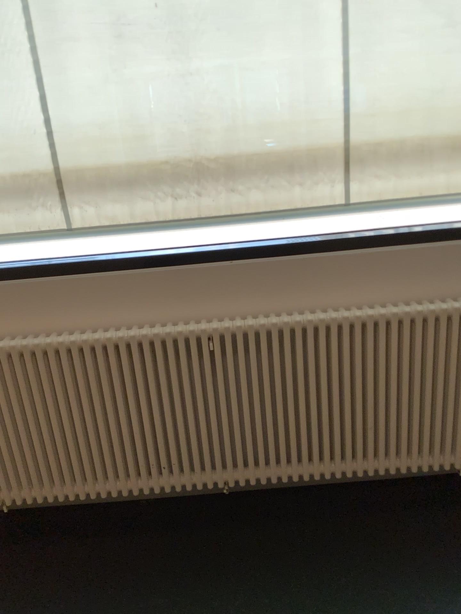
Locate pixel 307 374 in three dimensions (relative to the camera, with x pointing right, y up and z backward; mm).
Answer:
(307, -292, -2004)

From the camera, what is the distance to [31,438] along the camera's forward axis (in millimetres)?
2098

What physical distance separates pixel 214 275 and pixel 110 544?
1.16m

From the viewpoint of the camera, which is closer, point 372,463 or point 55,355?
point 55,355

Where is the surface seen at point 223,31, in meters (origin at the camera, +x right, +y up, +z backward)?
(-0.02, 1.02, -1.93)

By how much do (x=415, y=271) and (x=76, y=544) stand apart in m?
1.74

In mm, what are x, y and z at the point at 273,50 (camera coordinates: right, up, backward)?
(172, 970, -1970)

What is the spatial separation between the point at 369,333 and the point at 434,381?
34 centimetres

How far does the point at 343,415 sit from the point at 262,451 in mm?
373

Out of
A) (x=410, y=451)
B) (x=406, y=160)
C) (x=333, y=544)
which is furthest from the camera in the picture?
(x=406, y=160)

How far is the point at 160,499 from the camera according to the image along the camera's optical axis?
7.42ft

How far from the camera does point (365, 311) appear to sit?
1.91m

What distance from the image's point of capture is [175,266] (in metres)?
2.00

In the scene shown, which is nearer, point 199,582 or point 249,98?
point 199,582

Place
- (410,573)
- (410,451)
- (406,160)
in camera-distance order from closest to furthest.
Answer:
(410,573) → (410,451) → (406,160)

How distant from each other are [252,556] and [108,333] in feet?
3.33

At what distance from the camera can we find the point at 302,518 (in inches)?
82.8

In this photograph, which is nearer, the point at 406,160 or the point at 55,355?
the point at 55,355

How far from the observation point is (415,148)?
14.4 ft

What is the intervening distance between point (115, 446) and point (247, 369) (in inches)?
25.3

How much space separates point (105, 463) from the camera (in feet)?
7.04

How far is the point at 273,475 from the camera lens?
2.14 meters

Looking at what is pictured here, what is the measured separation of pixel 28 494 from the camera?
219cm
